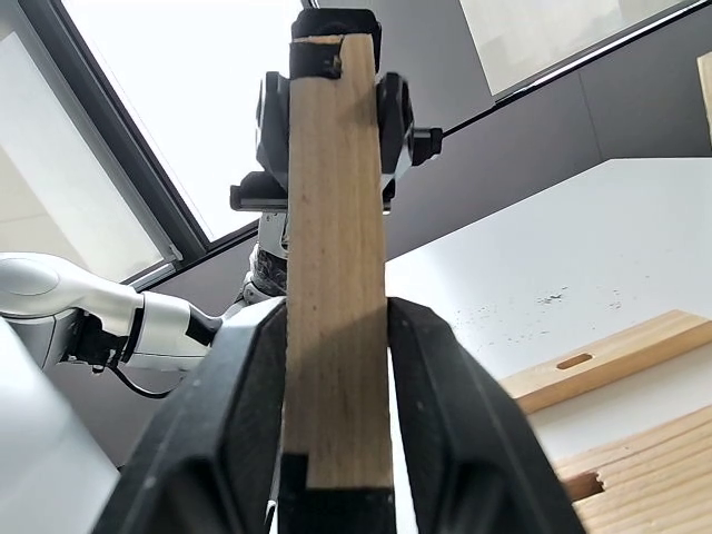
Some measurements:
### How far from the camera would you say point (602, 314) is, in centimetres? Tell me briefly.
About 37.0 cm.

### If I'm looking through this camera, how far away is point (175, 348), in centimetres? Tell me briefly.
Looks like 35.5 cm.

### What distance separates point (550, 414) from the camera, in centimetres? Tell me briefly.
29.1 cm.

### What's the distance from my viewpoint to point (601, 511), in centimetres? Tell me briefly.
Maybe 19.6 cm.

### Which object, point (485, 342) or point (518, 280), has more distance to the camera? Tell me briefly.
Point (518, 280), by depth.

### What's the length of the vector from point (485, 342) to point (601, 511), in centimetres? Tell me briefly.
Close to 23.4 cm.

